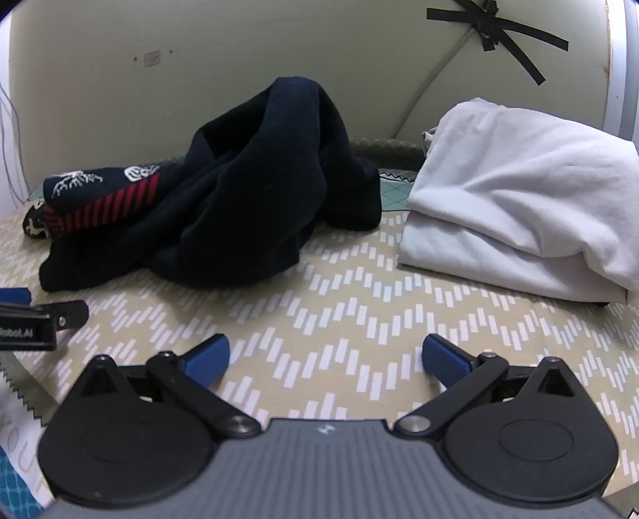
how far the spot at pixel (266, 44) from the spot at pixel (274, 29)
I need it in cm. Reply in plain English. The distance from the spot at pixel (266, 44) to the spot at pixel (274, 29) is 2.8 cm.
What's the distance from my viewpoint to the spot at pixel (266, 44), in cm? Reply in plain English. Looking through the camera, the spot at pixel (266, 44) is about 34.5 cm away.
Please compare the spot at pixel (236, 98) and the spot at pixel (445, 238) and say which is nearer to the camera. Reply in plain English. Between the spot at pixel (236, 98) and the spot at pixel (445, 238), the one more in the foreground is the spot at pixel (445, 238).
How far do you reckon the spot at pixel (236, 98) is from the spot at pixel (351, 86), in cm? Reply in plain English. The estimated distance from the spot at pixel (351, 86) to the spot at pixel (236, 98) is 18.1 cm.
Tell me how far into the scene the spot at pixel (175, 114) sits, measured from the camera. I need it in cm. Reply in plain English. The range from the camera to the spot at pixel (175, 114) is 42.1 cm.
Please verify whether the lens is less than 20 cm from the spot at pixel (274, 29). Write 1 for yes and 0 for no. 0
